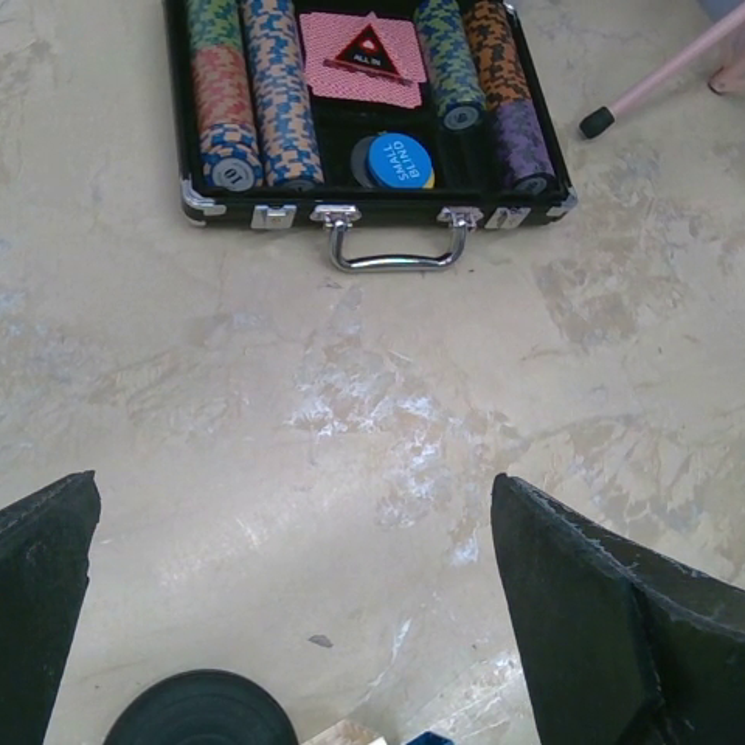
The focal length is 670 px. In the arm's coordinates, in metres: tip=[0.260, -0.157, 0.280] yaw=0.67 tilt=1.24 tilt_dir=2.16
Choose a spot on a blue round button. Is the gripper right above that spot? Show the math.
Blue round button: at (399, 162)
Where the gripper would land: (208, 588)
Offset right in the picture ≈ 0.118 m
Offset up in the picture ≈ 0.305 m
Picture right, in the arm's axes = (cos(yaw), sin(yaw)) = (cos(0.67), sin(0.67)) = (0.784, 0.621)
Picture up, in the arm's axes = (-sin(yaw), cos(yaw)) = (-0.621, 0.784)
Move = offset right * picture right + offset up * picture up = 0.118 * (0.784, 0.621) + 0.305 * (-0.621, 0.784) = (-0.097, 0.312) m
Target = tip + move = (0.260, -0.157) + (-0.097, 0.312) = (0.163, 0.155) m
Length of the move = sqrt((-0.097)^2 + 0.312^2) = 0.327 m
Lined up (within 0.02 m)? 0.327 >= 0.02, so no
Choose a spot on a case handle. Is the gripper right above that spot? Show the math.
Case handle: at (336, 216)
Where the gripper would land: (208, 588)
Offset right in the picture ≈ 0.067 m
Offset up in the picture ≈ 0.242 m
Picture right, in the arm's axes = (cos(yaw), sin(yaw)) = (cos(0.67), sin(0.67)) = (0.784, 0.621)
Picture up, in the arm's axes = (-sin(yaw), cos(yaw)) = (-0.621, 0.784)
Move = offset right * picture right + offset up * picture up = 0.067 * (0.784, 0.621) + 0.242 * (-0.621, 0.784) = (-0.098, 0.231) m
Target = tip + move = (0.260, -0.157) + (-0.098, 0.231) = (0.162, 0.074) m
Length of the move = sqrt((-0.098)^2 + 0.231^2) = 0.251 m
Lined up (within 0.02 m)? 0.251 >= 0.02, so no
